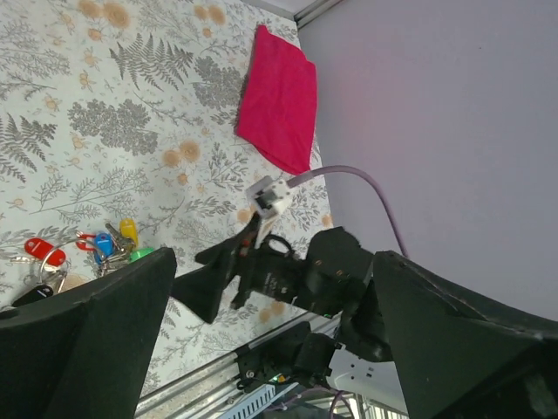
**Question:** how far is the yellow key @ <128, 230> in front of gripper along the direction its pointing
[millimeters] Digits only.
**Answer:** 225

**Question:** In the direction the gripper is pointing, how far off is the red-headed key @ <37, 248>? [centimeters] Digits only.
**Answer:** 15.9

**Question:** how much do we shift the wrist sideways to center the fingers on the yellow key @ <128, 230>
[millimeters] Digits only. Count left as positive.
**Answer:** +225

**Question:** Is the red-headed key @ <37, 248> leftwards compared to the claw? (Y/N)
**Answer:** Y

